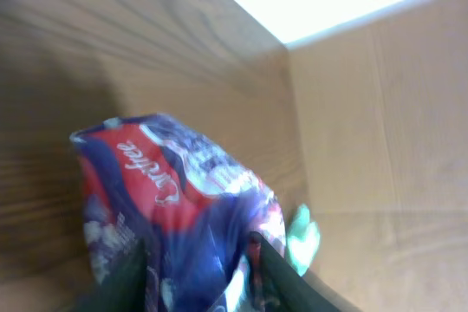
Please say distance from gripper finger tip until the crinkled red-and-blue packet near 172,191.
2.4 cm

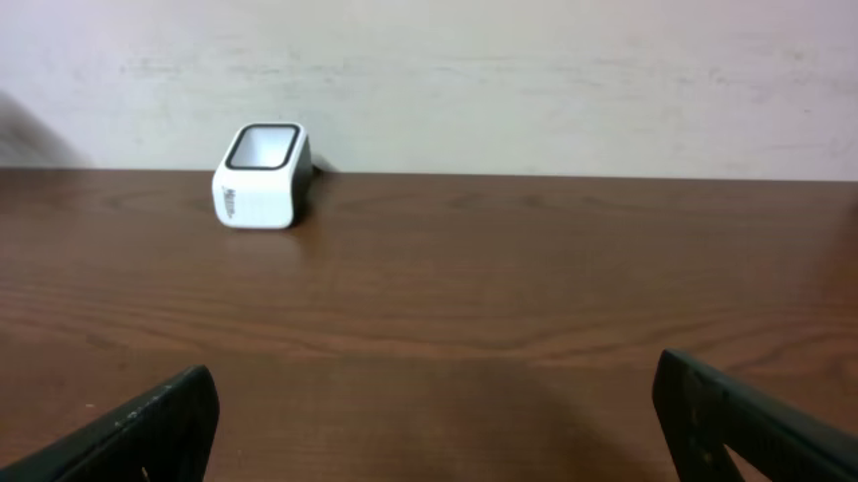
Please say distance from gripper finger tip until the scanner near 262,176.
41.5 cm

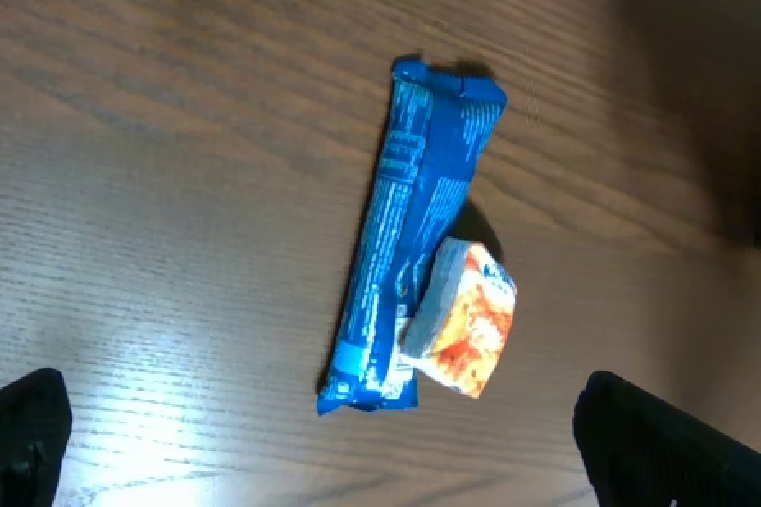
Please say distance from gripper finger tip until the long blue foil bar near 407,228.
19.1 cm

